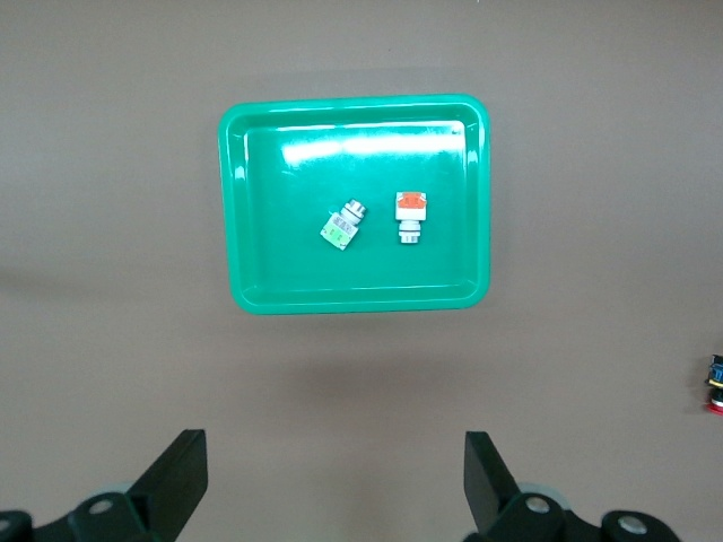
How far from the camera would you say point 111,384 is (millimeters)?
614 mm, roughly.
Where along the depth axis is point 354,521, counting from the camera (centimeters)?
63.5 cm or so.
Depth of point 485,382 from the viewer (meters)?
Roughly 0.599 m.
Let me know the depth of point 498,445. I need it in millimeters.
Roughly 612 mm from the viewpoint.
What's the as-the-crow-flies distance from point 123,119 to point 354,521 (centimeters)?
Somewhere around 63.9 cm.
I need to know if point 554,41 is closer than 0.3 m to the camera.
nope
